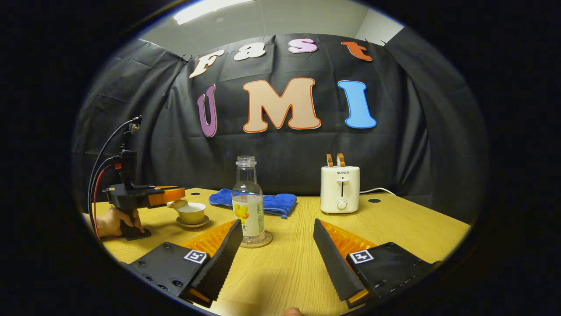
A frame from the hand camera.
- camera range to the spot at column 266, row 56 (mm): 618
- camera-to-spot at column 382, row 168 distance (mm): 536
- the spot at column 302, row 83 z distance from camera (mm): 579
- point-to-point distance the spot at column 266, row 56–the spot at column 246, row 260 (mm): 1024
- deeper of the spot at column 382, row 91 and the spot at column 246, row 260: spot at column 382, row 91
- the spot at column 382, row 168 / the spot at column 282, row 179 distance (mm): 486
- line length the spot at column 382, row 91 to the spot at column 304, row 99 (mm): 432
